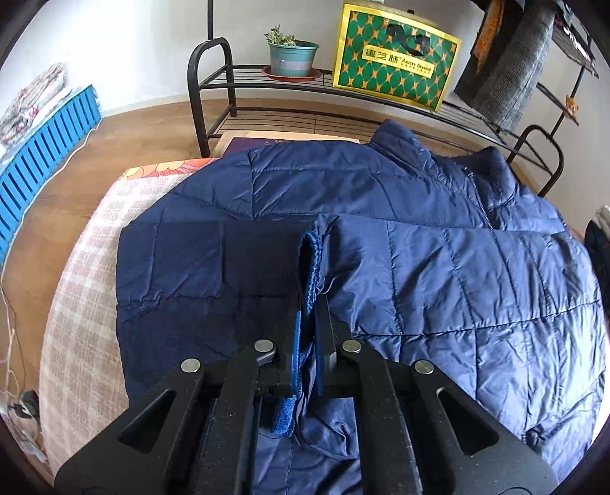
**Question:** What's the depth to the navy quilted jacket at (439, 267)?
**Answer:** 14.5cm

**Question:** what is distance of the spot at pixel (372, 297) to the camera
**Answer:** 13.0cm

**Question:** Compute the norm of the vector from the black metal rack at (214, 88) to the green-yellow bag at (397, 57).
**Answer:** 53.8cm

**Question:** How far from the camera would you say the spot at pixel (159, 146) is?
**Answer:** 79.1cm

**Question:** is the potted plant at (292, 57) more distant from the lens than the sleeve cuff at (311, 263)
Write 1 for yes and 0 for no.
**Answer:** 1

